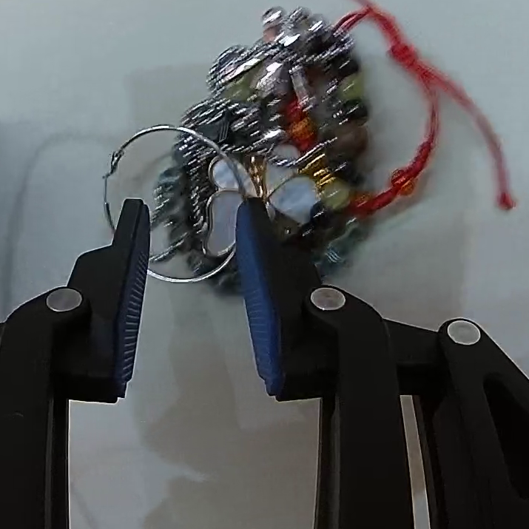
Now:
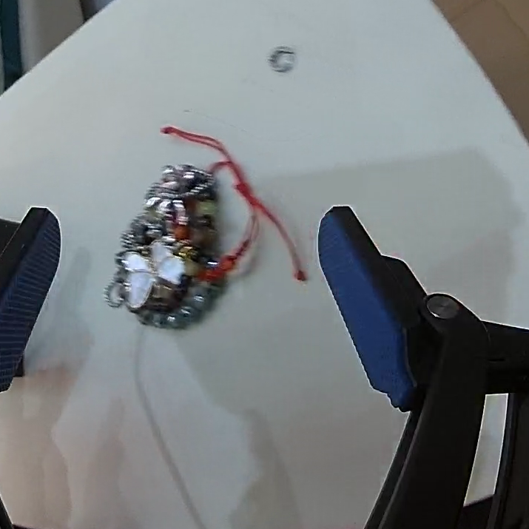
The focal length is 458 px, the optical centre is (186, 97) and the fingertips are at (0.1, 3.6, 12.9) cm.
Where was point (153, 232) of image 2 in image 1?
[247, 123]
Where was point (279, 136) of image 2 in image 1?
out of view
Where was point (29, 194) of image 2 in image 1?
out of view
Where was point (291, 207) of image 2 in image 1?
[485, 85]
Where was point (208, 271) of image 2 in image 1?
[361, 198]
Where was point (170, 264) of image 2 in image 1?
[297, 186]
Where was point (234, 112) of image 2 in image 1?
out of view
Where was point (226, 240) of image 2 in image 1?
[381, 143]
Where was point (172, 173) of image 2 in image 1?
[282, 20]
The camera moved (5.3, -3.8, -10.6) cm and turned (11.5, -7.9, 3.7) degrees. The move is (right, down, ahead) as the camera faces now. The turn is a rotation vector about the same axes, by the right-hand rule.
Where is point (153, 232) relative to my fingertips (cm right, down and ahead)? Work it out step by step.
In image 1: (247, 123)
Lens distortion: small
Corrected for the turn = (247, 123) rotated by (-11.5, 7.9, -3.7) degrees = (321, 213)
Parallax in x = 321 - 153 = 168 px
Pixels from centre = 321 - 186 = 135 px
Depth = (focal length · move right - pixels from centre · move ahead) / parallax = (458 · 5.3 - 135 · (-10.6)) / 168 = (2427.4 - (-1431)) / 168 = 3858.4 / 168 = 23.0 cm
Right of the camera ≈ -1.7 cm
Down from the camera ≈ 7.0 cm
From the fingertips = (right, down, depth) - fingertips = (-1.7, 7.0, 23.0) - (0.1, 3.6, 12.9) = (-1.8, 3.4, 10.1) cm
Is that point where the fingertips would close? no
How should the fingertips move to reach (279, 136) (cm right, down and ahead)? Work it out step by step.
In image 1: out of view, so can't triangulate
Estimated depth ≈ 22.0 cm
Right of the camera = (x - centre x) · depth / focal length = (279 - 186) · 22.0 / 458 = 4.5 cm
Down from the camera = (y - centre y) · depth / focal length = (136 - 97) · 22.0 / 458 = 1.9 cm
From the fingertips = (right, down, depth) - fingertips = (4.5, 1.9, 22.0) - (0.1, 3.6, 12.9) = (4.4, -1.7, 9.1) cm
Is that point where the fingertips would close? no
